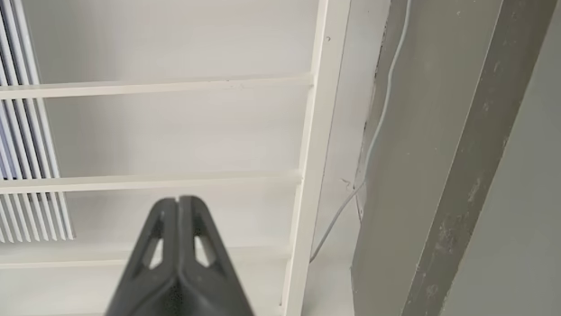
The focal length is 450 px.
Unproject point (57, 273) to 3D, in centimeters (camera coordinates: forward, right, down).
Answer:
(103.3, -56.6, 30.0)

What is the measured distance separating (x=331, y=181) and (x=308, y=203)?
27.2cm

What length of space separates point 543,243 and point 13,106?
0.909 m

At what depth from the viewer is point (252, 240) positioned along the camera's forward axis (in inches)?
46.83

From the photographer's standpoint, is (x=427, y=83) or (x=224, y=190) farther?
(x=224, y=190)

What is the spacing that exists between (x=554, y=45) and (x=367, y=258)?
0.585 m

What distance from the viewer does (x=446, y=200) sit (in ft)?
2.609

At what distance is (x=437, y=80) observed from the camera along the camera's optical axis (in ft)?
2.605

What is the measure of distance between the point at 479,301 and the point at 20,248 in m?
0.940

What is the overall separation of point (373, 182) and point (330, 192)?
16.3cm

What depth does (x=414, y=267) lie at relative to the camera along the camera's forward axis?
0.876 metres

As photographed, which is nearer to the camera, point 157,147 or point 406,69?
point 406,69

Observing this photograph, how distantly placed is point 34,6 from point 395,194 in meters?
0.836

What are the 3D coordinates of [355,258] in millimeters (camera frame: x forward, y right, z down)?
(1156, 178, 249)

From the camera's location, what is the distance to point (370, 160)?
1054 mm

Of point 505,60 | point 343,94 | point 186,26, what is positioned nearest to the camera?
point 505,60

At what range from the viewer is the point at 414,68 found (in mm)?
865

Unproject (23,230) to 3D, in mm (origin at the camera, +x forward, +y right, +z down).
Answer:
(917, -588, 170)

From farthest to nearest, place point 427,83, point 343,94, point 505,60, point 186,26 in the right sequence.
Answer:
point 343,94 → point 186,26 → point 427,83 → point 505,60

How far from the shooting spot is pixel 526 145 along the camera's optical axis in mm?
721

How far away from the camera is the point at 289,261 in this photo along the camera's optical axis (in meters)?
1.013

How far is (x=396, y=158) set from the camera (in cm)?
93.9

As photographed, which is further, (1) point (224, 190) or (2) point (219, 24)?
(1) point (224, 190)
